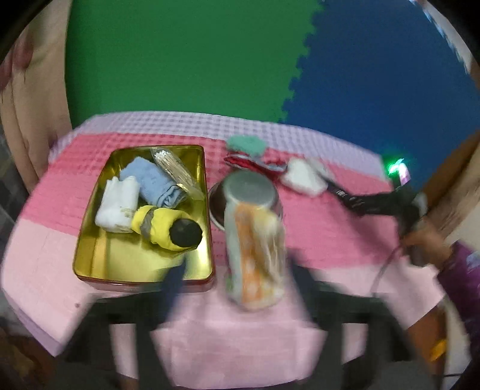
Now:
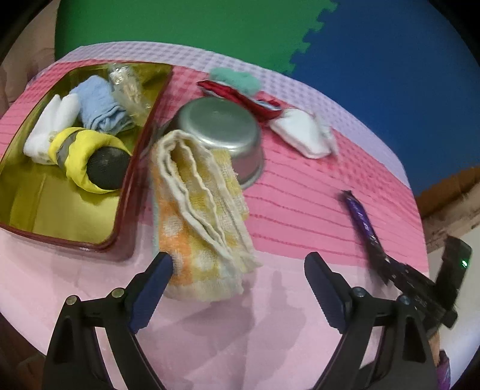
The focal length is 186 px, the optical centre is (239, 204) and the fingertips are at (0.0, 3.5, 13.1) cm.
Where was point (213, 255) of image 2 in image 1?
[271, 279]
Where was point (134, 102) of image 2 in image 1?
[189, 184]
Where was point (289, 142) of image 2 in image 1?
[297, 190]
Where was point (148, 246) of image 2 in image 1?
[221, 279]
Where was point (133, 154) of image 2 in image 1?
[203, 222]
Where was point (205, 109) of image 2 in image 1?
[238, 182]
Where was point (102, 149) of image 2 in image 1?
[177, 221]
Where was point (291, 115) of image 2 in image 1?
[294, 168]
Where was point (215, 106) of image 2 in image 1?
[244, 178]
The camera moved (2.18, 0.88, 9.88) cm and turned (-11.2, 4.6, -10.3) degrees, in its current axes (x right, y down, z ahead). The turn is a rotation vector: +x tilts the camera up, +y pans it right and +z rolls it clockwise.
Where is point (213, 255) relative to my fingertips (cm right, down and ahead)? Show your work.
In image 1: (271, 279)
Lens distortion: too large to triangulate
Estimated depth ≈ 11.1 cm
Right of the camera = (x - centre x) · depth / focal length = (213 - 239) · 11.1 / 186 = -1.6 cm
Down from the camera = (y - centre y) · depth / focal length = (255 - 204) · 11.1 / 186 = 3.0 cm
Offset = (right, down, depth) - fingertips = (-1.6, 3.0, 11.1) - (0.0, 3.5, 13.1) = (-1.6, -0.5, -2.0) cm
Between the fingers? yes
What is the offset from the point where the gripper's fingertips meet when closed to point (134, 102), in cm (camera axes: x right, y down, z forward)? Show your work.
In image 1: (189, 184)
Lens distortion: too large to triangulate
Estimated depth ≈ 14.5 cm
Right of the camera ≈ -10.6 cm
Down from the camera ≈ -10.4 cm
Offset = (right, down, depth) - fingertips = (-10.6, -10.4, 14.5) - (0.0, 3.5, 13.1) = (-10.6, -13.9, 1.4) cm
Between the fingers? no
